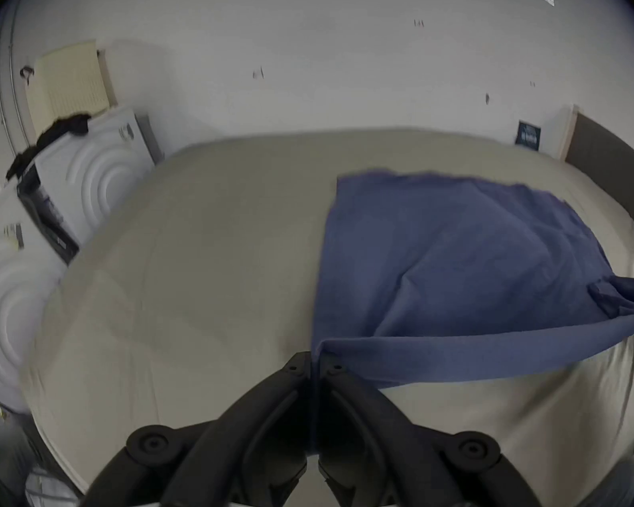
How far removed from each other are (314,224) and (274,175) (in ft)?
0.716

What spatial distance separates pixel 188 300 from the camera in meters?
0.270

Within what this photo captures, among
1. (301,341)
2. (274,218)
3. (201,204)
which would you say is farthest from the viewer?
(201,204)

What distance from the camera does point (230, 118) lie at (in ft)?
2.763

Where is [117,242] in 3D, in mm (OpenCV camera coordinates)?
(-469, -31, 397)

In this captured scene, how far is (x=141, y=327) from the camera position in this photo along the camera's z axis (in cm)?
24.2

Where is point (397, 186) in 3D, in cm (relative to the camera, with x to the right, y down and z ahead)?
(14.3, -12.0, 37.7)

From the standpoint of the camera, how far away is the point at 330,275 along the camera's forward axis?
270 mm

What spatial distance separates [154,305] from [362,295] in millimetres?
287

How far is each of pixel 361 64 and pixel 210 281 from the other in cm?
90.4

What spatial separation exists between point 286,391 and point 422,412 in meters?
0.161

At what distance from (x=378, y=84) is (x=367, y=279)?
33.39 inches

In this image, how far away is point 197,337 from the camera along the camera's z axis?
231mm

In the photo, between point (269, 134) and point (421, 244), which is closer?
point (421, 244)

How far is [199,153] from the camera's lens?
0.735m

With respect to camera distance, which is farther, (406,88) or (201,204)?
(406,88)

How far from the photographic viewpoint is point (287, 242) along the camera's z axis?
32.8 centimetres

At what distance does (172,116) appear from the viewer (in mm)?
817

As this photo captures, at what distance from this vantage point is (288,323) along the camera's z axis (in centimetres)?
23.8

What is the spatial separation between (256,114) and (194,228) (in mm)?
709

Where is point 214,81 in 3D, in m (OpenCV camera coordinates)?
(-0.431, -0.733, 0.717)

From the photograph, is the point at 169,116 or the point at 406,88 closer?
the point at 406,88

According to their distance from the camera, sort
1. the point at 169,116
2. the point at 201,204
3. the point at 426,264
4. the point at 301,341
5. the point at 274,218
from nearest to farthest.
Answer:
the point at 301,341 < the point at 426,264 < the point at 274,218 < the point at 201,204 < the point at 169,116
